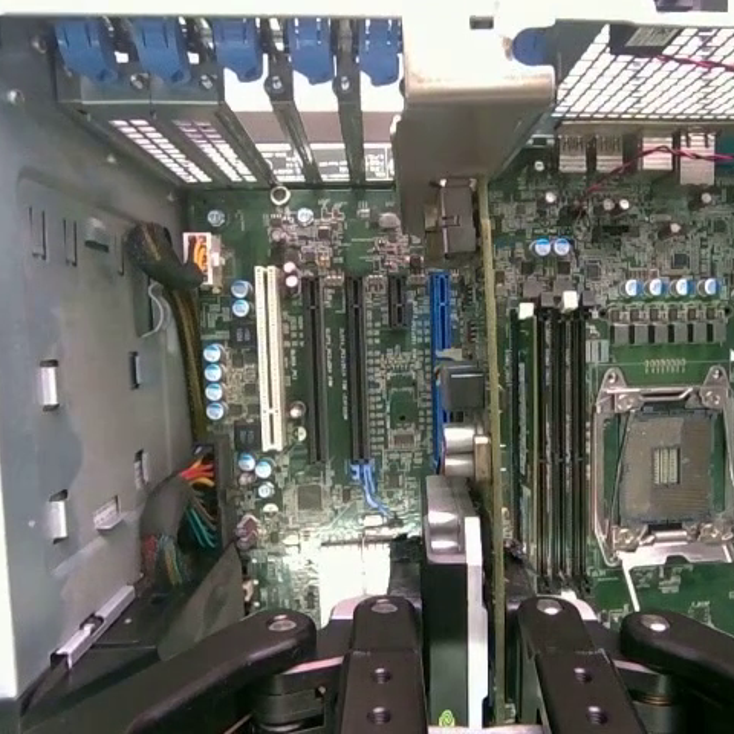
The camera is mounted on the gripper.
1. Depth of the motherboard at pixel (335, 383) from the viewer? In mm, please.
about 294 mm
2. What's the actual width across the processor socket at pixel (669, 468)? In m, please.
about 0.075 m
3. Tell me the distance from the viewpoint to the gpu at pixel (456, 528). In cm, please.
about 12.5 cm
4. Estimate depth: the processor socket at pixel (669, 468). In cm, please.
about 31.0 cm
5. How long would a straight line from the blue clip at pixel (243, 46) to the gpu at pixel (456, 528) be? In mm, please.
about 141 mm
